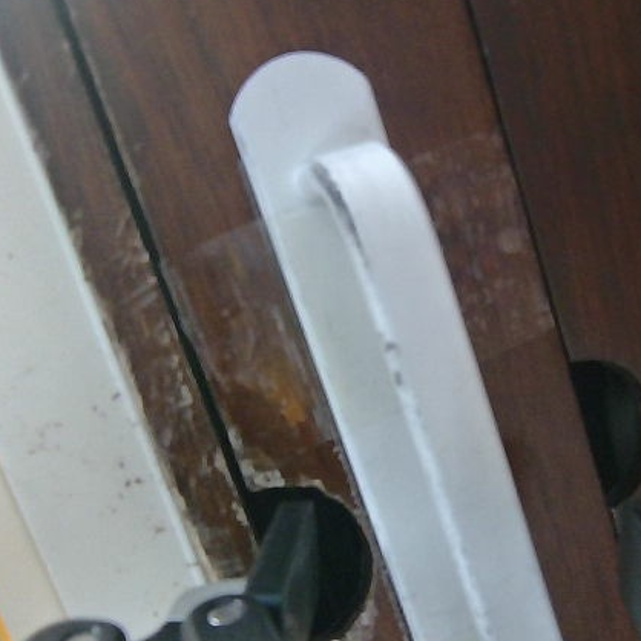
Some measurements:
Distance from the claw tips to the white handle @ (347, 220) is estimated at 7.5 centimetres.
